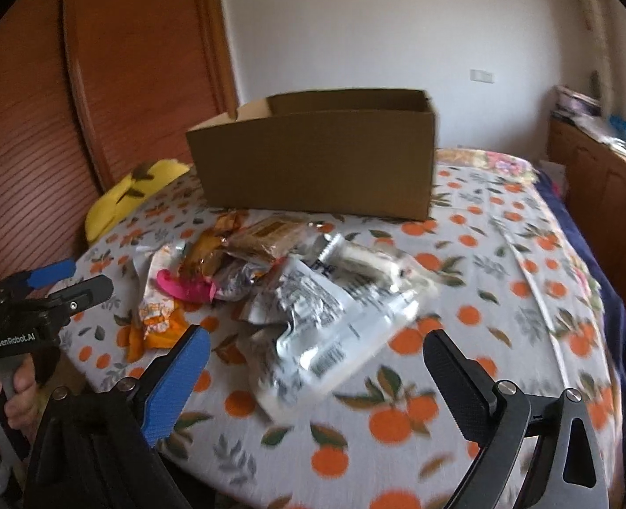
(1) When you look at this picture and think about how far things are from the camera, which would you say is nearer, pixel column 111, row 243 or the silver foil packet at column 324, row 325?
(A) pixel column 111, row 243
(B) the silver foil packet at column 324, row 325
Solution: B
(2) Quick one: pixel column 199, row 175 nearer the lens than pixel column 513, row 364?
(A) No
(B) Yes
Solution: A
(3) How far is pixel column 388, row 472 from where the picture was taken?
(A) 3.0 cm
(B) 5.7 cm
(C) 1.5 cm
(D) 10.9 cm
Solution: D
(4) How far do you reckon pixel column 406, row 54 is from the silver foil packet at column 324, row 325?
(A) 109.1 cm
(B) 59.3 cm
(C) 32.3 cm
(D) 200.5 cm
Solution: D
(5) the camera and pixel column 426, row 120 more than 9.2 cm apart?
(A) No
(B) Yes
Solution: B
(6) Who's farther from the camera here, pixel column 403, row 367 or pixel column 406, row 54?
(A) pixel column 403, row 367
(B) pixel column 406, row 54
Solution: B
